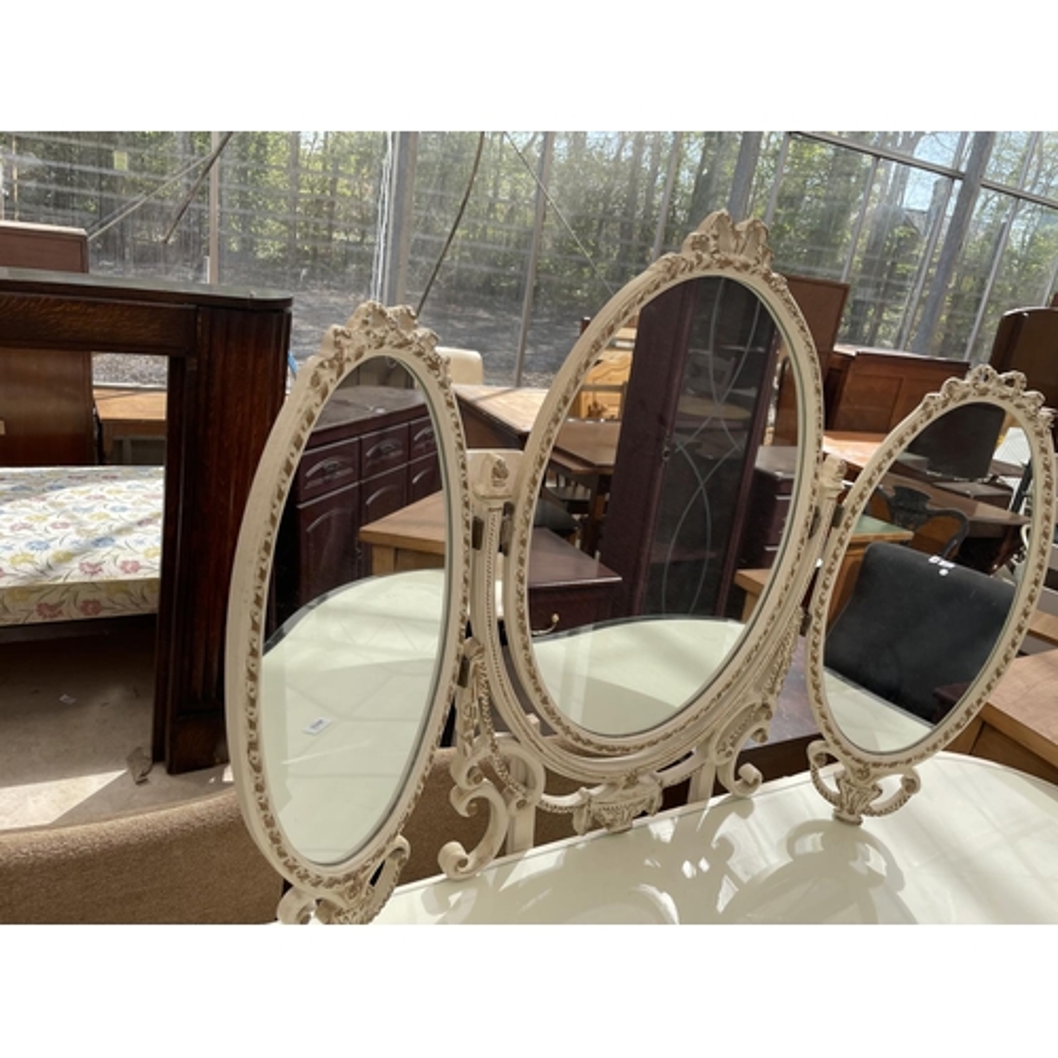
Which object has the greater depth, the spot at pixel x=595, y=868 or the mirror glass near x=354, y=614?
The spot at pixel x=595, y=868.
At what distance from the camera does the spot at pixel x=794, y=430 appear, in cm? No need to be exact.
116 centimetres.
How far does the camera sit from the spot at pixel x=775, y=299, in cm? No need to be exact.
108 centimetres.
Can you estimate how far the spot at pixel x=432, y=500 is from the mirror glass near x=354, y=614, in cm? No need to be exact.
12 centimetres.
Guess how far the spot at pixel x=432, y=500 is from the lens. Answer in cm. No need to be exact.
97 centimetres.
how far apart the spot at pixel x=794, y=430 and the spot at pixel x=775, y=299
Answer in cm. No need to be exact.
15 centimetres.
